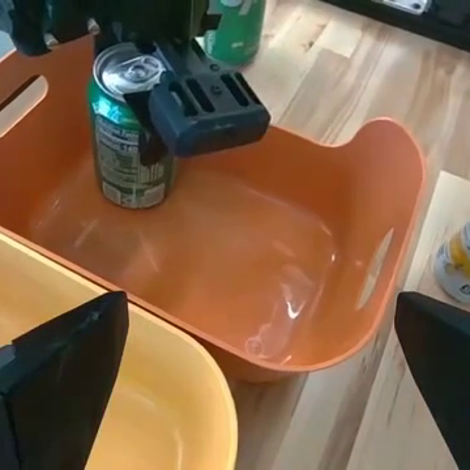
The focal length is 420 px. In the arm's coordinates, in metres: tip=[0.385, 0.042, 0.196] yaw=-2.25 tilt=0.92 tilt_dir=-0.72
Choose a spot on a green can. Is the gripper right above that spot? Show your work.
Green can: at (125, 136)
Spot straight below the gripper: (231, 431)
Offset right in the image ~ -0.075 m
Offset up in the image ~ 0.164 m
Image right, in the arm's axes = (cos(yaw), sin(yaw)) = (cos(-2.25), sin(-2.25)) = (-0.628, -0.778)
Image up, in the arm's axes = (-sin(yaw), cos(yaw)) = (0.778, -0.628)
Move = offset right * image right + offset up * image up = -0.075 * (-0.628, -0.778) + 0.164 * (0.778, -0.628) = (0.175, -0.045) m
New position = tip + move = (0.385, 0.042) + (0.175, -0.045) = (0.560, -0.003) m
Length of the move = sqrt(0.175**2 + (-0.045)**2) = 0.181 m
Lined up (within 0.02 m)? 0.181 >= 0.02, so no
